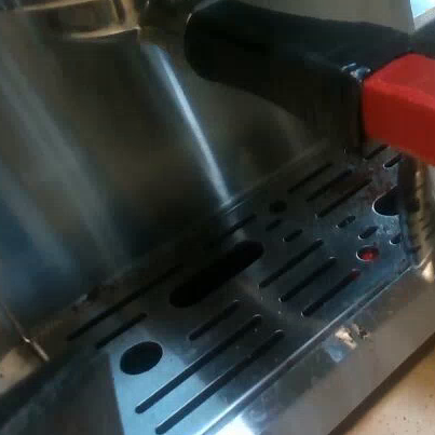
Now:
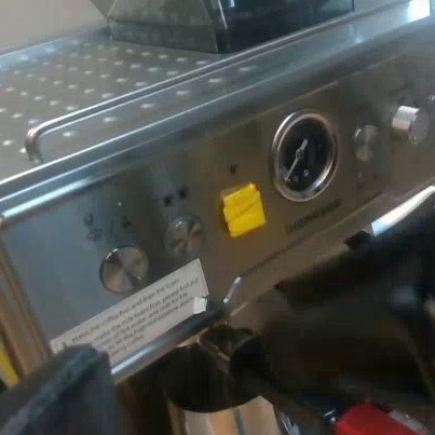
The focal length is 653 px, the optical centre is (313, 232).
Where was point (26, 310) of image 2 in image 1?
out of view
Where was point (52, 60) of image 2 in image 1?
out of view
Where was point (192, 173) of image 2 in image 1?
out of view
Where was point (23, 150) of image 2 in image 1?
out of view
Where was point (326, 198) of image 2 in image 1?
out of view
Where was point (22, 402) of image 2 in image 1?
on the gripper
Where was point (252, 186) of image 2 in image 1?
out of view
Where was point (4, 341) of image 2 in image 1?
out of view
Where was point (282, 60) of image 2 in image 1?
out of view
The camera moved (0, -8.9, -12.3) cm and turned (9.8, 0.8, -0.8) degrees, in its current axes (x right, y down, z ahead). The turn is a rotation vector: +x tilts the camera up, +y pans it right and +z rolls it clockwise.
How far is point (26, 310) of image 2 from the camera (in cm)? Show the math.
Match in image 1: out of view, so can't triangulate
Estimated depth: about 23.5 cm
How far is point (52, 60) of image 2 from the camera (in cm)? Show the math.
Match in image 1: out of view, so can't triangulate
Estimated depth: about 38.7 cm
